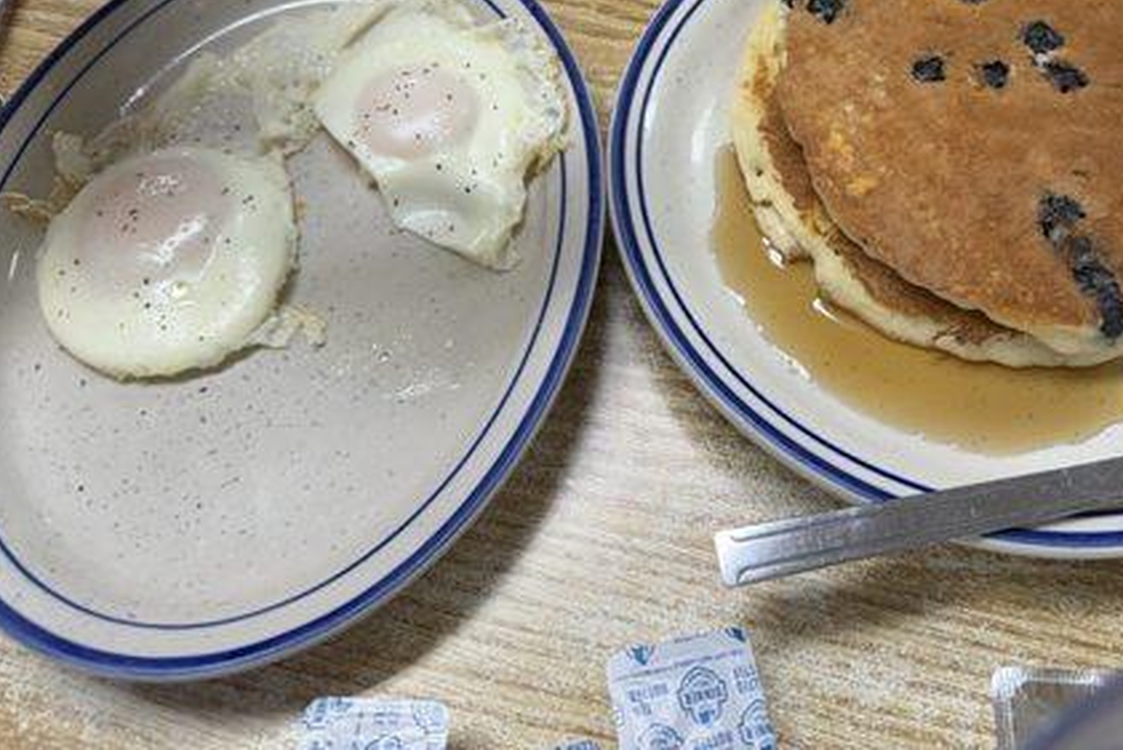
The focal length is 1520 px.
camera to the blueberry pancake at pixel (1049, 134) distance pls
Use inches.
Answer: 17.5 inches
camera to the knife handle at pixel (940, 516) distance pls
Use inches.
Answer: 15.4 inches
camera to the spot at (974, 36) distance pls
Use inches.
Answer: 18.4 inches
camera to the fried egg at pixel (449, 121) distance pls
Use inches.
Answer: 19.4 inches
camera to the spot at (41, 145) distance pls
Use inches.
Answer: 19.3 inches
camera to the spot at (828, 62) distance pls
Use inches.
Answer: 18.2 inches
